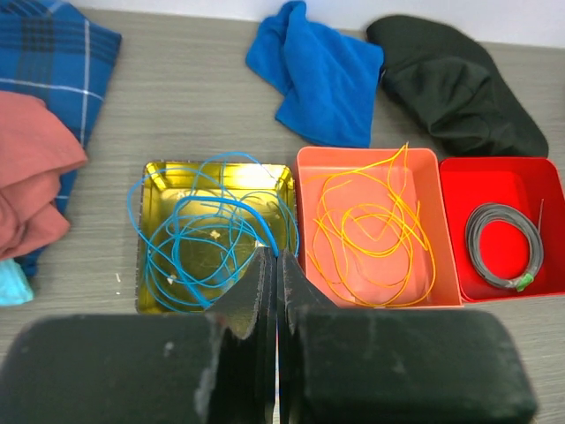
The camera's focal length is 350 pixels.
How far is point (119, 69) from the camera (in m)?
0.455
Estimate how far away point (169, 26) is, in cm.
48.2
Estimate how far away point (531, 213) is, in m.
0.507
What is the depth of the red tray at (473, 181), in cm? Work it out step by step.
Actual size ~ 19.4 cm
Edge pixels: (499, 157), (512, 298)
Size in pixels = sqrt((512 - 499)**2 + (298 - 157)**2) = 142 px
Distance = focal length * actual size / size in pixels = 350 * 19.4 / 142 = 47.8 cm
